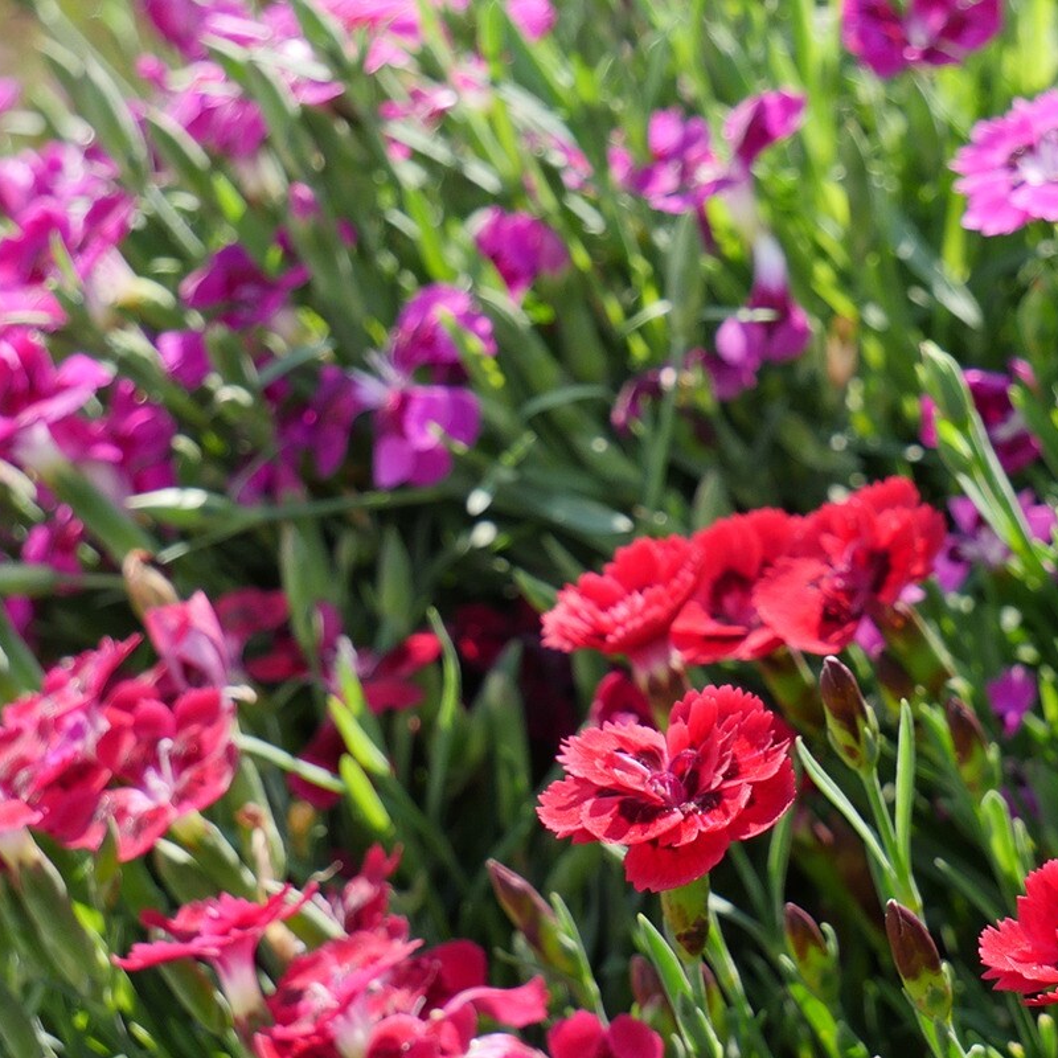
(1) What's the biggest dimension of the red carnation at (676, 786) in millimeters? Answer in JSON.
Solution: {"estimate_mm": 39}
